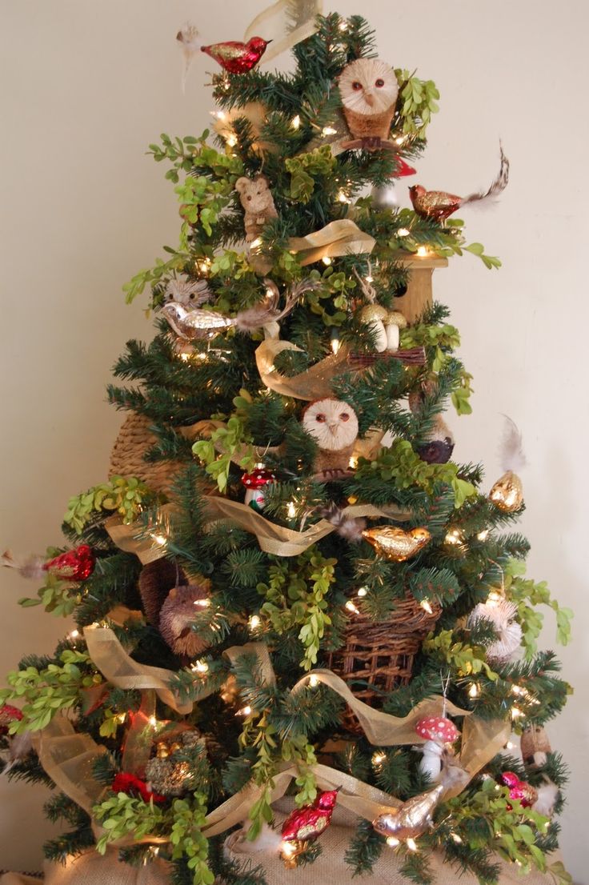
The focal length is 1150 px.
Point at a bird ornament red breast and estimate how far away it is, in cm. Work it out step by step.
Location: (452, 201)
Opposite edges: (414, 209), (508, 178)
Apparent span = sqrt((508 - 414)^2 + (209 - 178)^2) = 99 px
Physical span: about 16.0 cm
Distance from the camera = focal length * physical span / apparent span = 1150 * 16.0 / 99 = 185.9 cm
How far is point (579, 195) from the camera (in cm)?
237.4
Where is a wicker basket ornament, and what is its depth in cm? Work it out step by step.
Location: (382, 652)
Opposite edges: (343, 723), (432, 601)
Apparent span = sqrt((432 - 343)^2 + (723 - 601)^2) = 151 px
Physical span: about 24.0 cm
Distance from the camera = focal length * physical span / apparent span = 1150 * 24.0 / 151 = 182.8 cm
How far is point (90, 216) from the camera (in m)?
2.35
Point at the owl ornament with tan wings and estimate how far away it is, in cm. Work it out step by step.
Location: (368, 102)
Opposite edges: (367, 58), (370, 150)
Apparent span = sqrt((370 - 367)^2 + (150 - 58)^2) = 92 px
Physical span: about 14.5 cm
Distance from the camera = focal length * physical span / apparent span = 1150 * 14.5 / 92 = 181.2 cm
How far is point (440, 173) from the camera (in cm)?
242.8
